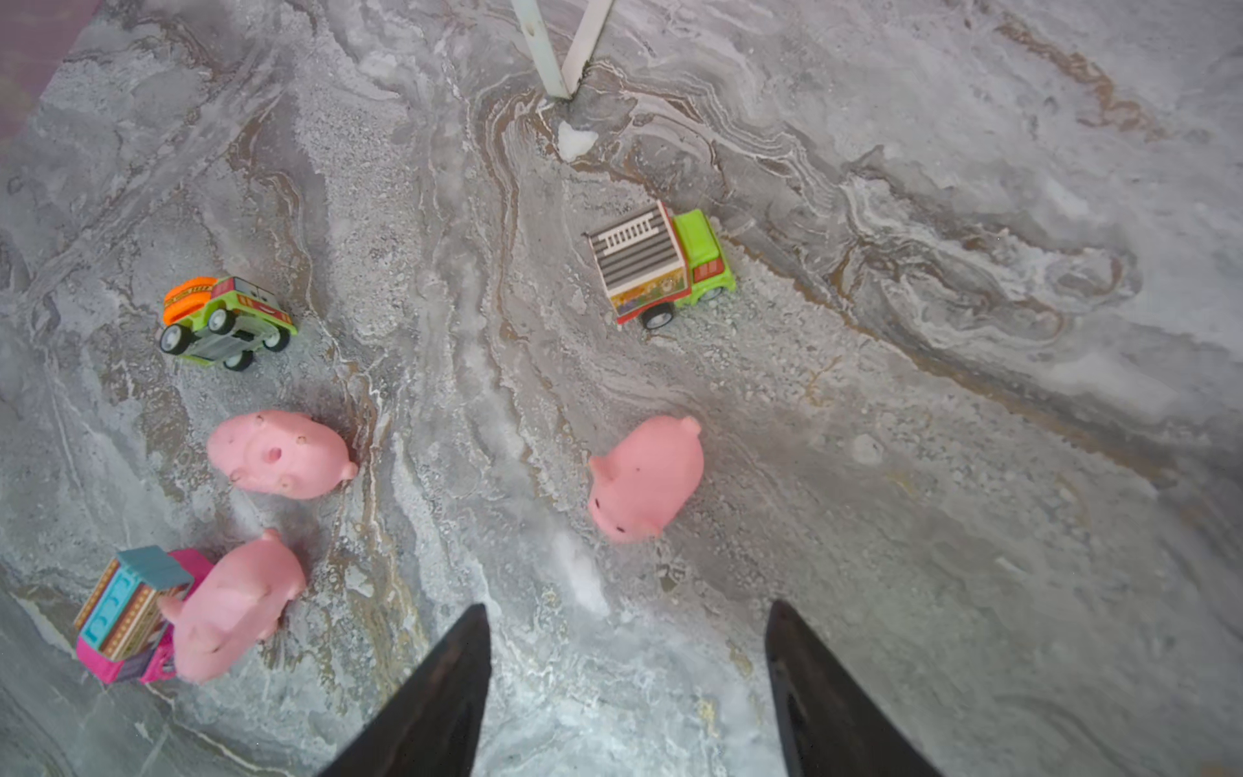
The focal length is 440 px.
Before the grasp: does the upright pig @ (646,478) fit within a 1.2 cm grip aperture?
No
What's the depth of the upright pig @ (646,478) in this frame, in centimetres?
About 14.6 cm
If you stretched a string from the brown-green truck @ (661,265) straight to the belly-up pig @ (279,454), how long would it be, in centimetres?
About 16.8 cm
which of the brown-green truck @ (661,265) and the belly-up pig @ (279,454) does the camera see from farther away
The belly-up pig
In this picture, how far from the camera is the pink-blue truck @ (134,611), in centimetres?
About 16.4 cm
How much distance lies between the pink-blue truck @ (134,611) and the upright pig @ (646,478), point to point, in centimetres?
About 19.9 cm
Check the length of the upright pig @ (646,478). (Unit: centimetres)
About 4.4 cm
